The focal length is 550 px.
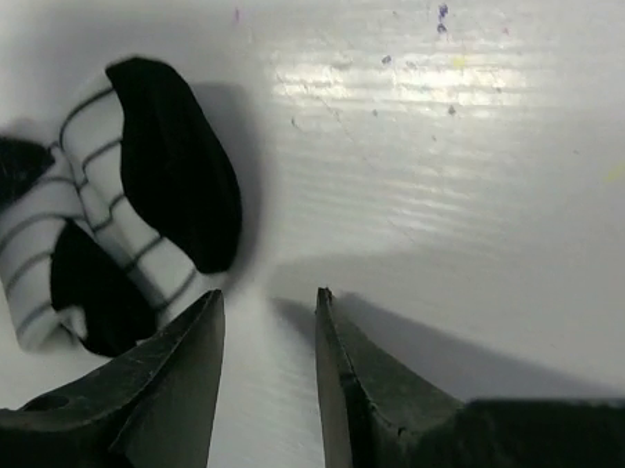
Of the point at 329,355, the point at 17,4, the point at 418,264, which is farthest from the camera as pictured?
the point at 17,4

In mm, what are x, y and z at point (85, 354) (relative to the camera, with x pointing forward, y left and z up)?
(209, 90, -47)

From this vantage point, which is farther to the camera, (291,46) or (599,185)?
(291,46)

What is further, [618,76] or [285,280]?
[285,280]

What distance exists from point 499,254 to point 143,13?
0.140 m

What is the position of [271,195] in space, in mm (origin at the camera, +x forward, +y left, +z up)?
(160, 12, 11)

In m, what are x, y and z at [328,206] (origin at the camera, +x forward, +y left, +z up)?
(0.151, -0.004, 0.008)

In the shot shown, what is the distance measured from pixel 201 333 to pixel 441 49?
8.8 cm

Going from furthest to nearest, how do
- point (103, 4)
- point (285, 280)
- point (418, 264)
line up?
point (103, 4) → point (285, 280) → point (418, 264)

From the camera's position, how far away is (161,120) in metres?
0.157

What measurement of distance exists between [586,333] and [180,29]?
145mm

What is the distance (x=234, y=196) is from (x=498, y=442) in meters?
0.135

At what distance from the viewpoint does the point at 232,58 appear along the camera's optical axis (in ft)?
0.539

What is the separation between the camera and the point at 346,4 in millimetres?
145

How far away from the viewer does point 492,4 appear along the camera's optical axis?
0.414ft

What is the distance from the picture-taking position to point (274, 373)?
16.3cm

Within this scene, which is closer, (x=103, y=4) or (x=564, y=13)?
(x=564, y=13)

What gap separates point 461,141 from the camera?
0.432 feet

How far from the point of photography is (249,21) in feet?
0.527

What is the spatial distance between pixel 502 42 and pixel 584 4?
0.057ft

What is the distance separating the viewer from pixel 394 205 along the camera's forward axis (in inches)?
5.55

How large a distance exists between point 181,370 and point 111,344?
0.282 ft

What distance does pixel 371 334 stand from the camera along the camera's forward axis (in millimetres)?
147
